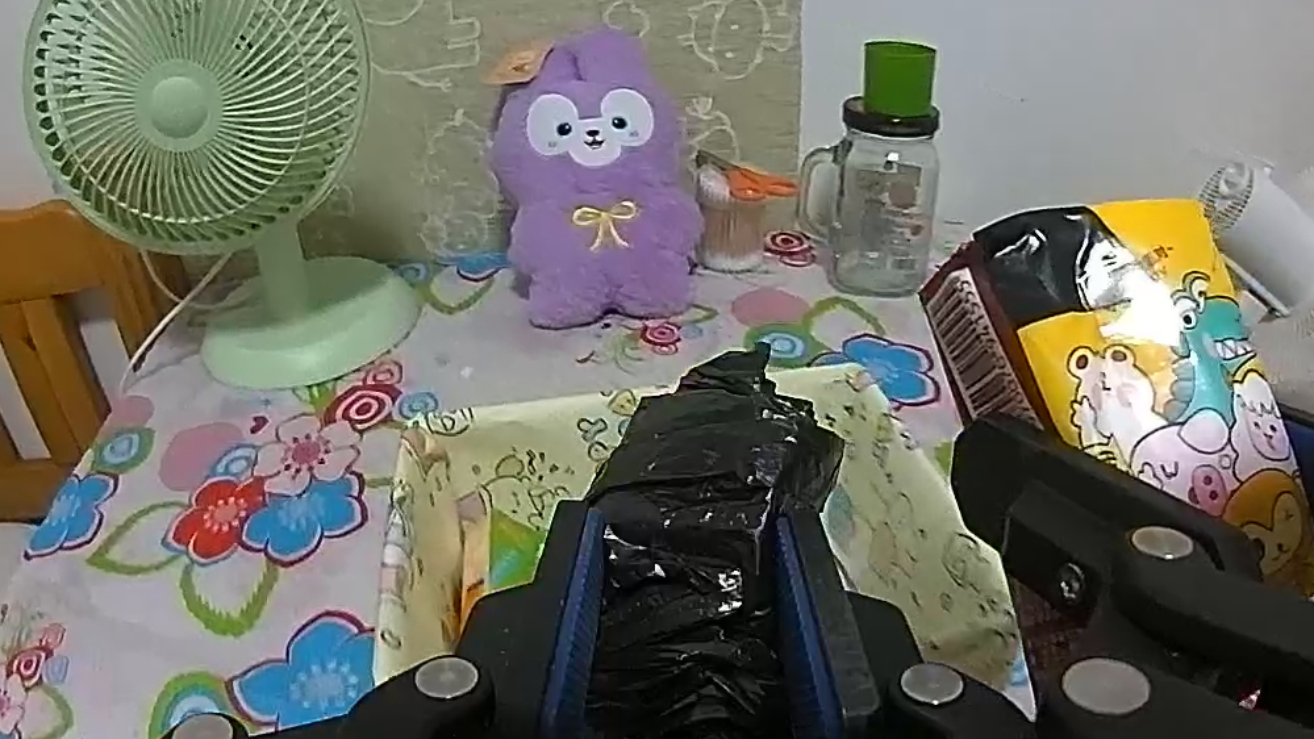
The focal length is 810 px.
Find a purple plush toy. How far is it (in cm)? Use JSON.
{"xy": [593, 188], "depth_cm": 55.0}
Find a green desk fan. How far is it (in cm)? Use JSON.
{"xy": [195, 107], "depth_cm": 36.4}
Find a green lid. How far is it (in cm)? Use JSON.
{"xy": [901, 80], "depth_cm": 53.1}
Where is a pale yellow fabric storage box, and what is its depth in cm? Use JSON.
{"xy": [922, 488], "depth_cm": 28.1}
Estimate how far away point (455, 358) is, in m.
0.535
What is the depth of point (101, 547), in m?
0.360
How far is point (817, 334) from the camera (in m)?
0.559
